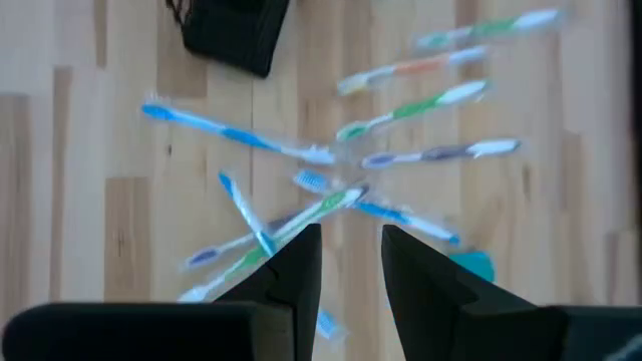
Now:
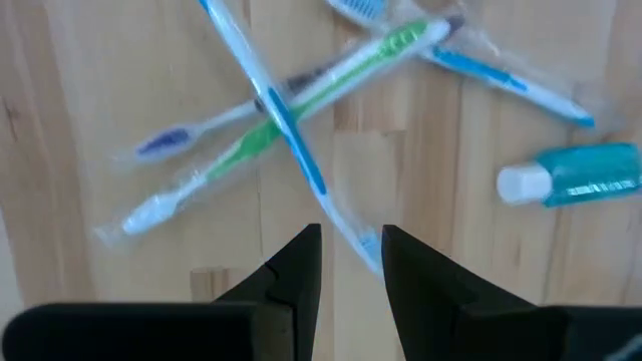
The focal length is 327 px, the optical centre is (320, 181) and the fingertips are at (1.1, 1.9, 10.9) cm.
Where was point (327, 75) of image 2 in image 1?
[293, 220]
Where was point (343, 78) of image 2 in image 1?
[303, 221]
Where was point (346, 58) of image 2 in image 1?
[305, 210]
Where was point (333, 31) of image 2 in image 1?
[298, 195]
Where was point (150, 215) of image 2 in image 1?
[190, 299]
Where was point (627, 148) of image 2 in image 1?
[482, 254]
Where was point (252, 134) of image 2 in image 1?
[250, 254]
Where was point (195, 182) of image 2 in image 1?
[218, 280]
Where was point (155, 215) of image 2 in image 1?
[193, 299]
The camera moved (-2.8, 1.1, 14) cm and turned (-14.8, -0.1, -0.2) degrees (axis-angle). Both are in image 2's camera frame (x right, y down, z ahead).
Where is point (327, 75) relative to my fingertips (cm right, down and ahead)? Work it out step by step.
Same point in image 1: (293, 220)
Lens distortion: small
Corrected for the turn = (293, 220) rotated by (14.8, 0.1, 0.2) degrees = (294, 135)
Disparity in y = 135 - 75 = 60 px
Pixels from centre = 135 - 181 = -46 px
Depth = (focal length × move down - pixels from centre × move ahead) / disparity = (327 × 1.1 - (-46) × 14) / 60 = (359.7 - (-644)) / 60 = 1003.7 / 60 = 16.7 cm
Right of the camera = (x - centre x) × depth / focal length = (327 - 320) × 16.7 / 327 = 0.4 cm
Down from the camera = (y - centre y) × depth / focal length = (75 - 181) × 16.7 / 327 = -5.4 cm
From the fingertips = (right, down, depth) - fingertips = (0.4, -5.4, 16.7) - (1.1, 1.9, 10.9) = (-0.7, -7.3, 5.8) cm
Between the fingers? no
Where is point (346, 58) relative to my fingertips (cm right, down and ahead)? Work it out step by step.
Same point in image 1: (305, 210)
Lens distortion: small
Corrected for the turn = (305, 210) rotated by (14.8, 0.1, 0.2) degrees = (305, 125)
Disparity in y = 125 - 58 = 67 px
Pixels from centre = 125 - 181 = -56 px
Depth = (focal length × move down - pixels from centre × move ahead) / disparity = (327 × 1.1 - (-56) × 14) / 67 = (359.7 - (-784)) / 67 = 1143.7 / 67 = 17.1 cm
Right of the camera = (x - centre x) × depth / focal length = (346 - 320) × 17.1 / 327 = 1.4 cm
Down from the camera = (y - centre y) × depth / focal length = (58 - 181) × 17.1 / 327 = -6.4 cm
From the fingertips = (right, down, depth) - fingertips = (1.4, -6.4, 17.1) - (1.1, 1.9, 10.9) = (0.3, -8.3, 6.2) cm
Between the fingers? no
